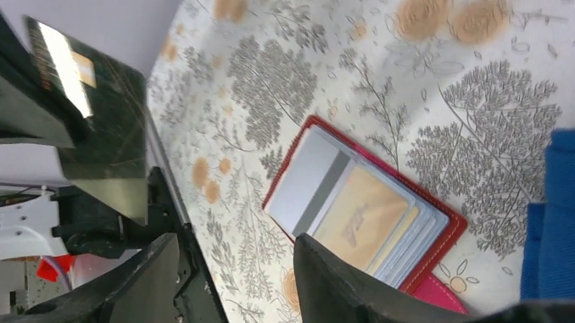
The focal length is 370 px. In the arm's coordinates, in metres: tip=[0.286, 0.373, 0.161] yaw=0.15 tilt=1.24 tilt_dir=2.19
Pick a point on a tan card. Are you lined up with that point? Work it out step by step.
Tan card: pixel (366, 212)
Spot straight below the gripper: (417, 238)
Error right in the picture ≈ -0.033 m
Error up in the picture ≈ 0.018 m
Picture right, in the arm's axes = (cos(yaw), sin(yaw)) = (cos(0.15), sin(0.15)) = (0.989, 0.149)
Picture up, in the arm's axes = (-sin(yaw), cos(yaw)) = (-0.149, 0.989)
Move = error right × picture right + error up × picture up = -0.033 × (0.989, 0.149) + 0.018 × (-0.149, 0.989) = (-0.035, 0.013) m
Target = tip + move = (0.286, 0.373) + (-0.035, 0.013) = (0.251, 0.386) m
Length of the move = √((-0.035)² + 0.013²) = 0.037 m
Lined up (within 0.02 m)? 0.037 ≥ 0.02, so no
